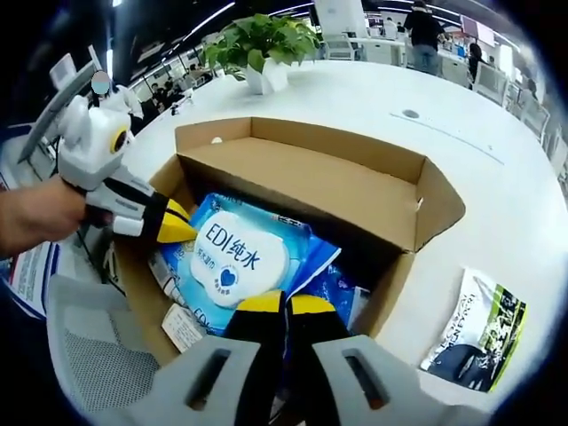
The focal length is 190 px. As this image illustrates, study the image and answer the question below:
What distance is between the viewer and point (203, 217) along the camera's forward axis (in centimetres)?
19.8

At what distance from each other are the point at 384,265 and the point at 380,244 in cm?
1.8

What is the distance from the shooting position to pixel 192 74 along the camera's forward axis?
4.041m

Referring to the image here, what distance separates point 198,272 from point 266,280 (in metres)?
0.072

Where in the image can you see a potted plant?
[262,44]

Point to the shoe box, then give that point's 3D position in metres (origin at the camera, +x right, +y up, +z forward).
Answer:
(302, 191), at (0.013, 0.014, 0.137)

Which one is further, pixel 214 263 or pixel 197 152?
pixel 197 152

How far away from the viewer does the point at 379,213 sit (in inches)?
4.59

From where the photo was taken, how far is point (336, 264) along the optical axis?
131mm

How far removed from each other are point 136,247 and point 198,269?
0.480ft

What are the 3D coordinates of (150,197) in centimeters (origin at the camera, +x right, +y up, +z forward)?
(-14.7, 1.4, 16.6)

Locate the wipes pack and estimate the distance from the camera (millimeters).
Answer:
[240, 257], 141 millimeters

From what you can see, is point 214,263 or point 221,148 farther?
point 221,148

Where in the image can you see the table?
[497, 177]

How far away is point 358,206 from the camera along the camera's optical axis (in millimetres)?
123

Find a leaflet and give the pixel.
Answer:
[479, 333]

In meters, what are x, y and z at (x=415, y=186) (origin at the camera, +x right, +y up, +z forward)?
(0.156, 0.028, 0.182)

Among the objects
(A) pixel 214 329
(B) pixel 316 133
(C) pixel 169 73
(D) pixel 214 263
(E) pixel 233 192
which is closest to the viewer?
(A) pixel 214 329

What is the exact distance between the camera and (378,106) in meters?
0.345

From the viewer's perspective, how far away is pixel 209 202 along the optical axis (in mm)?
204

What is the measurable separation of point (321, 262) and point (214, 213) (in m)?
0.132

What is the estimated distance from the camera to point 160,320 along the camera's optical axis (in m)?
0.120
